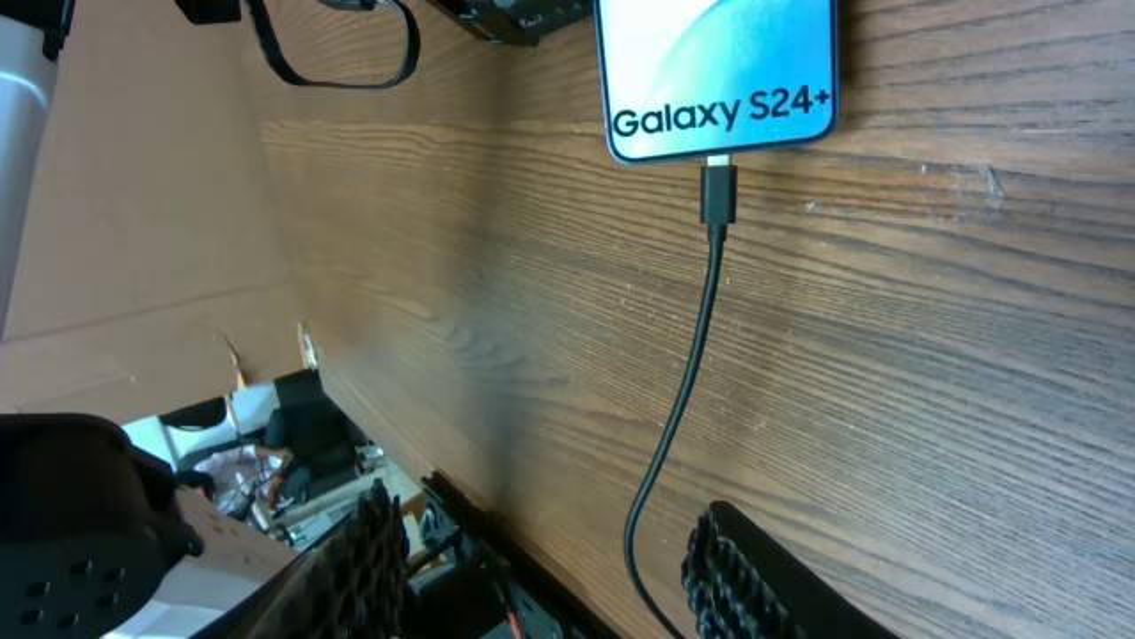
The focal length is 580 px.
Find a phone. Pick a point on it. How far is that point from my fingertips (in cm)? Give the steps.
Where the fingertips would meet: pixel (561, 528), depth ≈ 9.5 cm
Phone: pixel (719, 64), depth ≈ 18.7 cm
Ahead = object depth − fingertip depth = 18.7 − 9.5 = 9.2 cm
Right of the fingertips ≈ 5.1 cm
Down from the fingertips ≈ -11.7 cm
Straight-line distance = √(ahead² + right² + down²) = √(9.2² + 5.1² + (-11.7)²) = 15.7 cm
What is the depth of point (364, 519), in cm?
8.2
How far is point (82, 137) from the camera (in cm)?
66.7
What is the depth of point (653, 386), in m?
0.322
